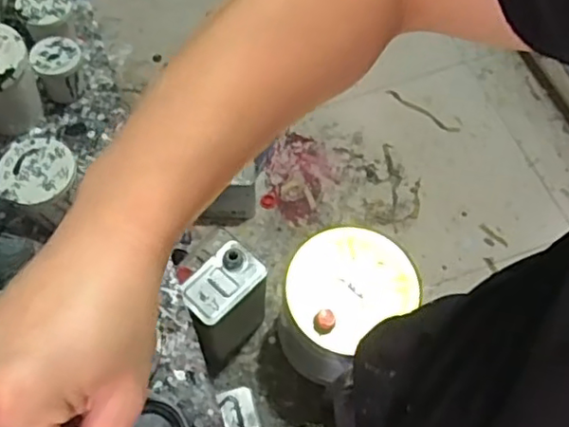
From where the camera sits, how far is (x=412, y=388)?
1.638 ft

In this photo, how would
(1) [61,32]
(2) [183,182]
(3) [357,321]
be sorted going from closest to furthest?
(2) [183,182] < (1) [61,32] < (3) [357,321]

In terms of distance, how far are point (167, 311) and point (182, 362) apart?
6.5cm

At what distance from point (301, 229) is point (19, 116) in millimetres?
796

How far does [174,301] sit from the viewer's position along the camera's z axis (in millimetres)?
746

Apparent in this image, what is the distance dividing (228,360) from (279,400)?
0.143 metres

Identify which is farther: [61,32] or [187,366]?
[61,32]

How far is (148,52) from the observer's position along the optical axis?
167.2 cm

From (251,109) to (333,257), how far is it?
0.884 meters

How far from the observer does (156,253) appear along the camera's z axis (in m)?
0.273

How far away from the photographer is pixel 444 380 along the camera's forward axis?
1.433ft

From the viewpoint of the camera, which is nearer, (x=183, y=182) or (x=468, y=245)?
(x=183, y=182)

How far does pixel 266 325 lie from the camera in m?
1.381

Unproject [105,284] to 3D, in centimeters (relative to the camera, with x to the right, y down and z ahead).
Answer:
(-7.5, 3.0, 25.2)

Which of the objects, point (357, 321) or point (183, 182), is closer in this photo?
point (183, 182)

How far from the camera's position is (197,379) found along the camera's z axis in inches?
28.06

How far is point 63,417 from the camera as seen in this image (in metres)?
0.234

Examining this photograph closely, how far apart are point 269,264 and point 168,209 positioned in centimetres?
118.1

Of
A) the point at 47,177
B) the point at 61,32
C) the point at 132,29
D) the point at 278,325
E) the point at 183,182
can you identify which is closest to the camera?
the point at 183,182

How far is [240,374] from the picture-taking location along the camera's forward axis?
134.8 cm

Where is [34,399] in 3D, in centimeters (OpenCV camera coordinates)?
(-9.4, 6.9, 22.4)

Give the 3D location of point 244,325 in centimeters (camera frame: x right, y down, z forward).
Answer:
(-9.1, 25.3, 136.8)

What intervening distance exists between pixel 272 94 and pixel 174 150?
5.7 centimetres
